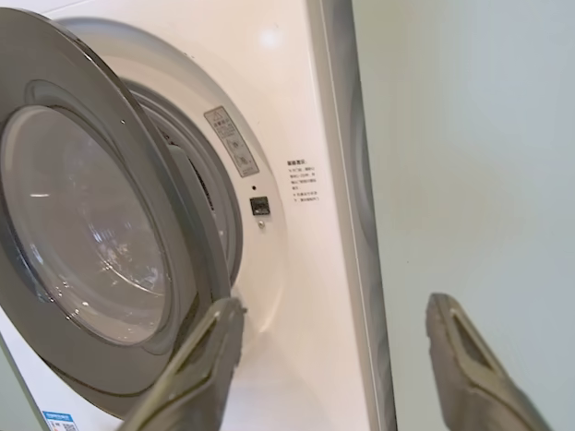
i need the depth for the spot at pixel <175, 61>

50.7 centimeters

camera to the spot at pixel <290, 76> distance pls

46.2 centimeters

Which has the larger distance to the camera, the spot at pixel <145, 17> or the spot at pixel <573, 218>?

the spot at pixel <145, 17>

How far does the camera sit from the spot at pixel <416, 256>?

49.0 centimeters

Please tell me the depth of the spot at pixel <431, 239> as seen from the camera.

47.9 centimeters

